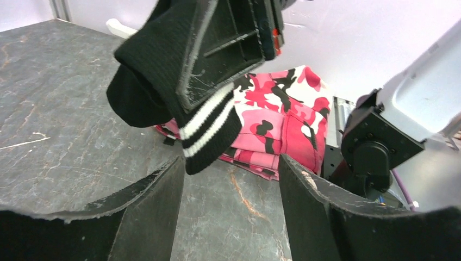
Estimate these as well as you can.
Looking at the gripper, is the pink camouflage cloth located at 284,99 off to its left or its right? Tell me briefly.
Right, that's it.
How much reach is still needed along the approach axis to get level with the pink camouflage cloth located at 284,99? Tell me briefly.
254 mm in the pointing direction.
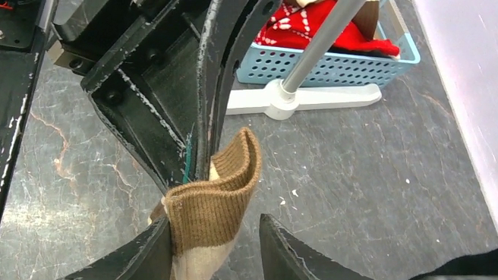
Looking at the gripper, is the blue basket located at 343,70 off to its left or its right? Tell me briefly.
Right, that's it.
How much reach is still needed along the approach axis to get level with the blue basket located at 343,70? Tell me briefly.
370 mm in the pointing direction.
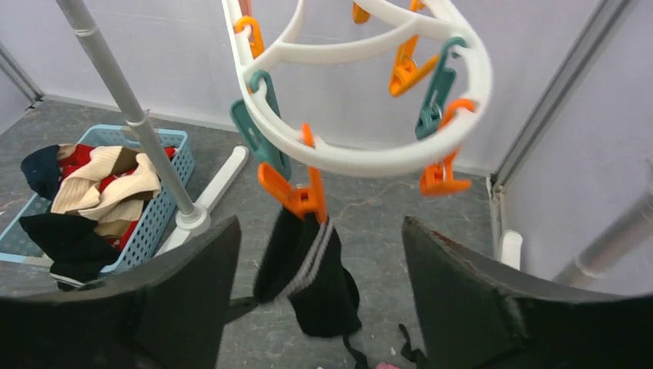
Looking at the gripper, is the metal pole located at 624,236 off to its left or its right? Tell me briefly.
Right, that's it.
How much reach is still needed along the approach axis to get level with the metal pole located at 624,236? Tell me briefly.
43 mm in the pointing direction.
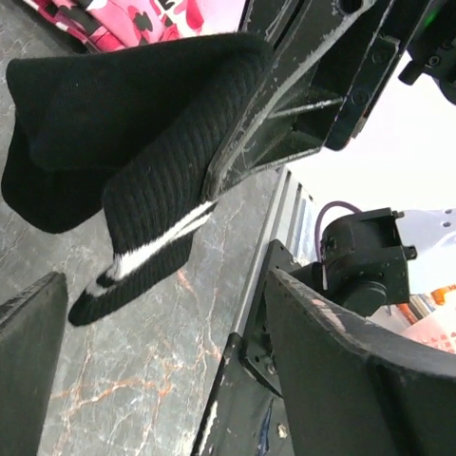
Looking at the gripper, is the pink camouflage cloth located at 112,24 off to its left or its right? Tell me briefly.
Left, that's it.
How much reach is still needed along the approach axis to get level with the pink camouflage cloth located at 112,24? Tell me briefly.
321 mm in the pointing direction.
